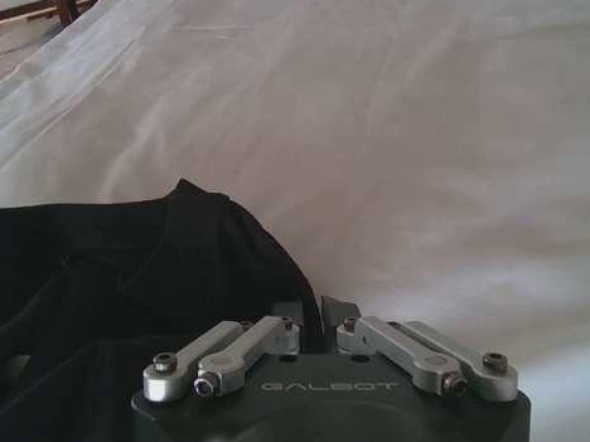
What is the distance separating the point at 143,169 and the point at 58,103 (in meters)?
0.22

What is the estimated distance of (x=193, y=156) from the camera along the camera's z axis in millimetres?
372

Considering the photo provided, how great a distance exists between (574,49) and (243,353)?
0.32 m

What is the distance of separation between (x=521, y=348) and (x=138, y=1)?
2.437 ft

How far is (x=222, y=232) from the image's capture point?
0.24 meters

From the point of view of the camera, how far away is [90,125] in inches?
18.07

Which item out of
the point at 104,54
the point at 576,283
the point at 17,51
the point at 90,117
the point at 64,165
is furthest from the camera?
the point at 17,51

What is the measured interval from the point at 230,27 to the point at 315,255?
0.38m

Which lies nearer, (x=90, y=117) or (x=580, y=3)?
(x=580, y=3)

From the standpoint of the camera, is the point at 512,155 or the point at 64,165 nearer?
the point at 512,155

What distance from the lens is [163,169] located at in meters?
0.37

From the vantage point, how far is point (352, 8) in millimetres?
486

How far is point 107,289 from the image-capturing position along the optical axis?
9.89 inches

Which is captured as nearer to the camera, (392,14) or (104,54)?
(392,14)

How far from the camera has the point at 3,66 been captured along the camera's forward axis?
10.308ft

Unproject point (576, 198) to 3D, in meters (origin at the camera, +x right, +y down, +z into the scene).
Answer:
(0.143, -0.012, 0.251)

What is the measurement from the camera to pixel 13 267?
0.886ft

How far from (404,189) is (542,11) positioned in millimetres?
207

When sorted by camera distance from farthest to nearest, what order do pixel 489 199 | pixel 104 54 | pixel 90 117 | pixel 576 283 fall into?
pixel 104 54, pixel 90 117, pixel 489 199, pixel 576 283

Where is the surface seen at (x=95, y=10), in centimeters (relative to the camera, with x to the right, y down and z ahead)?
(-35.8, -37.7, 85.6)

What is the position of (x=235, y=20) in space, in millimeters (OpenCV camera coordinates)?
(-69, -232, 558)

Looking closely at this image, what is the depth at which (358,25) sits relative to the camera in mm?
452

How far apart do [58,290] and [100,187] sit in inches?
5.63
